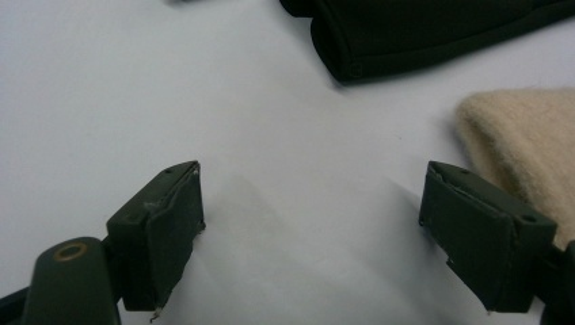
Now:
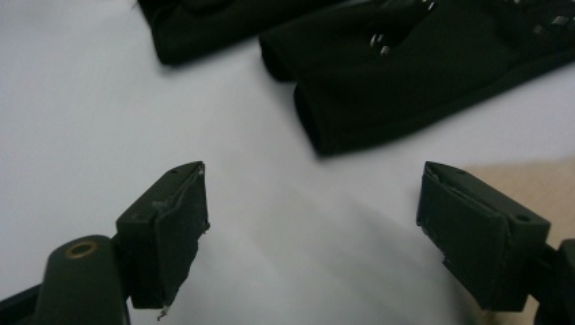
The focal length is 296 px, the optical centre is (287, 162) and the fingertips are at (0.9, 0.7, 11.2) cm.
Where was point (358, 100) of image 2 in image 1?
[382, 26]
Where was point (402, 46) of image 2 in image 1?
out of view
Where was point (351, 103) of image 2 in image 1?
[375, 28]
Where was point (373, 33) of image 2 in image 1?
out of view
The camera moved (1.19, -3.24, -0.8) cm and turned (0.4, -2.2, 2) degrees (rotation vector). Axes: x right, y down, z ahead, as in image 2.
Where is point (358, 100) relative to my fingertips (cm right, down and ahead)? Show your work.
Same point in image 1: (382, 26)
Lens distortion: small
Without the rotation = (382, 26) rotated by (-0.4, 2.2, -2) degrees = (390, 23)
Disparity in y = 23 - 100 = -77 px
Pixels from centre = 23 - 162 = -139 px
Depth = (focal length · move down - pixels from centre · move ahead) / disparity = (296 · (-3.24) - (-139) · (-0.8)) / (-77) = (-959.04 - 111.2) / (-77) = -1070.24 / (-77) = 13.9 cm
Right of the camera = (x - centre x) · depth / focal length = (358 - 287) · 13.9 / 296 = 3.3 cm
Down from the camera = (y - centre y) · depth / focal length = (100 - 162) · 13.9 / 296 = -2.9 cm
From the fingertips = (right, down, depth) - fingertips = (3.3, -2.9, 13.9) - (0.9, 0.7, 11.2) = (2.4, -3.6, 2.7) cm
Between the fingers? no
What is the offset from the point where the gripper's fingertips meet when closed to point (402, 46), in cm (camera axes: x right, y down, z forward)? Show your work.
Same point in image 1: out of view, so can't triangulate
Estimated depth ≈ 15.1 cm
Right of the camera = (x - centre x) · depth / focal length = (402 - 287) · 15.1 / 296 = 5.9 cm
Down from the camera = (y - centre y) · depth / focal length = (46 - 162) · 15.1 / 296 = -5.9 cm
From the fingertips = (right, down, depth) - fingertips = (5.9, -5.9, 15.1) - (0.9, 0.7, 11.2) = (5.0, -6.6, 3.9) cm
Between the fingers? no
